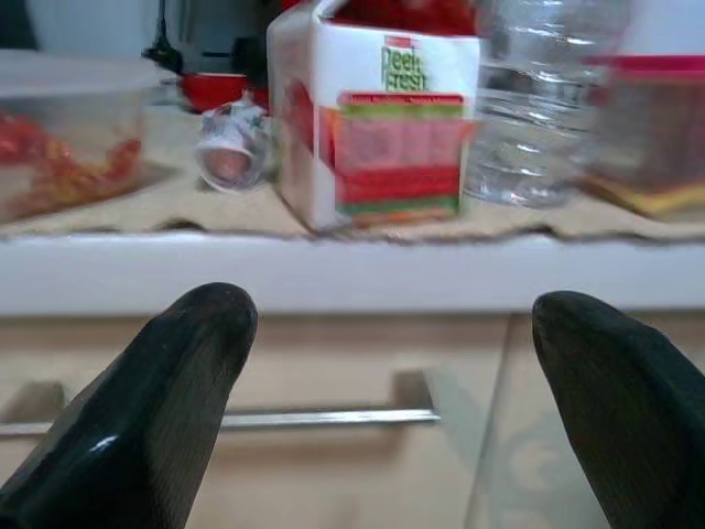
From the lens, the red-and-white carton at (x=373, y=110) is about 19 cm away.
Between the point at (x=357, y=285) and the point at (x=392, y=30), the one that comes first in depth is the point at (x=392, y=30).
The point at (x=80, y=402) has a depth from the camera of 6 cm.
